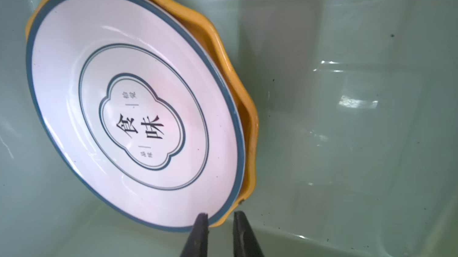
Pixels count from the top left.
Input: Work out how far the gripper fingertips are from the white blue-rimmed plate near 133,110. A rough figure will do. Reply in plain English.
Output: Right now, the white blue-rimmed plate near 133,110 is 10 centimeters from the gripper tips.
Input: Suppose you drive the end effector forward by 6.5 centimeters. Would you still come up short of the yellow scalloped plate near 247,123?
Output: no
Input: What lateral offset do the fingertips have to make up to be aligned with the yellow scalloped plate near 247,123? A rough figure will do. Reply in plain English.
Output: Compared with the fingertips, the yellow scalloped plate near 247,123 sits off to the side by 2 centimeters right.
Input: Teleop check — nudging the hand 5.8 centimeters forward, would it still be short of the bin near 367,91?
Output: no
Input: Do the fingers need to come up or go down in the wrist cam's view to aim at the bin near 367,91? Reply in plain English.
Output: To line up on the bin near 367,91, the camera view shows the gripper should go up.
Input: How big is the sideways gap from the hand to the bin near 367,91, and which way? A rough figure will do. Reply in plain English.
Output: Lining my fingers up with the bin near 367,91 takes a sideways move of 9 centimeters right.
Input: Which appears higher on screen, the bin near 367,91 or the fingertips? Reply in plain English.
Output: In the camera image, the bin near 367,91 appears higher than the fingertips.
